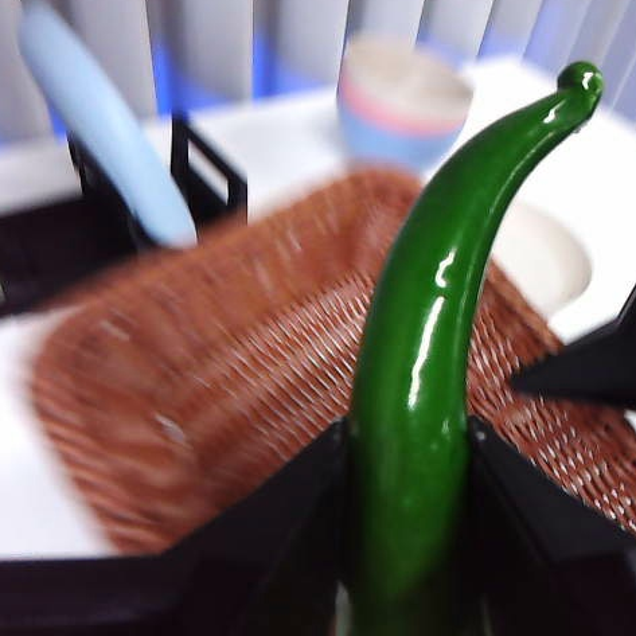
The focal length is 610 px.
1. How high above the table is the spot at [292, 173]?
0 cm.
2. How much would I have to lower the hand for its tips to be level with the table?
27 cm.
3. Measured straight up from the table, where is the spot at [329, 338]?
10 cm.
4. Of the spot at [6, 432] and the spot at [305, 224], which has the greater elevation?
The spot at [305, 224].
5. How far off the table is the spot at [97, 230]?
2 cm.
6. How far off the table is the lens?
38 cm.
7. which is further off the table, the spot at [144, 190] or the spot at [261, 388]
The spot at [144, 190].
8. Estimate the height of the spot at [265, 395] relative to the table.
9 cm.
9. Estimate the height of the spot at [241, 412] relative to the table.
8 cm.
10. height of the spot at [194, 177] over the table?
5 cm.
